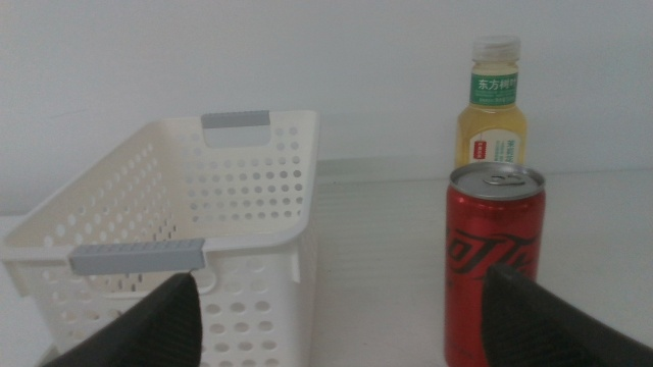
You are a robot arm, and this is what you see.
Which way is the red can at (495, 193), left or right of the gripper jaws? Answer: right
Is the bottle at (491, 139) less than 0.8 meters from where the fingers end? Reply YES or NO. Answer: YES
